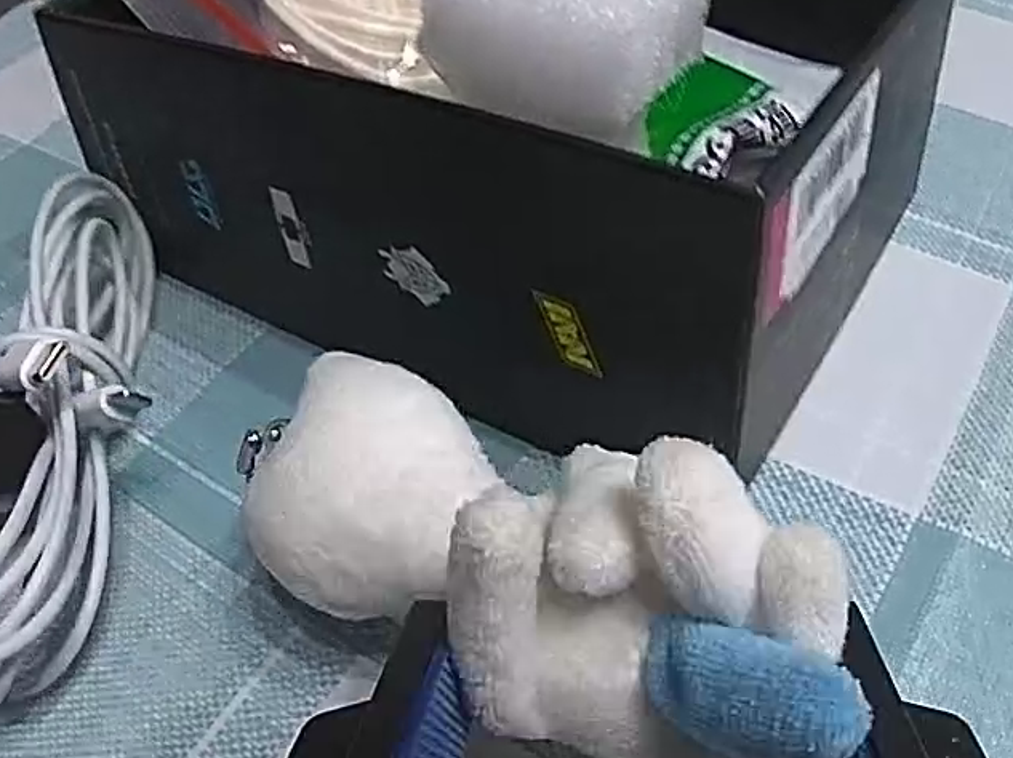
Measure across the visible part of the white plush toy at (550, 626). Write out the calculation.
Physical size ≈ 3.5 cm
Endpoints: (512, 737), (611, 452)
Size in the image = √((611 − 512)² + (737 − 452)²) = 302 px
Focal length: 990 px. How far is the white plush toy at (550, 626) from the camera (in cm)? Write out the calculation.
Distance from the camera = focal length × physical size ÷ size in the image = 990 × 3.5 ÷ 302 = 11.5 cm
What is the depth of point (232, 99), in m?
0.163
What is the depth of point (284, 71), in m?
0.152
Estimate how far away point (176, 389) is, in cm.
20.1
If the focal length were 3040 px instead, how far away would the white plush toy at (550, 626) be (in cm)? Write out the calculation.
Distance from the camera = focal length × physical size ÷ size in the image = 3040 × 3.5 ÷ 302 = 35.2 cm
